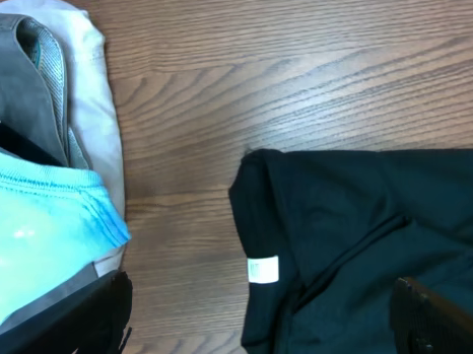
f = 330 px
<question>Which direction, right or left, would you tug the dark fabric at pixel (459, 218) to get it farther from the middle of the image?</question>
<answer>right</answer>
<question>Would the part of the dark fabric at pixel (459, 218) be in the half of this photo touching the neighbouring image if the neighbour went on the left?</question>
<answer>no</answer>
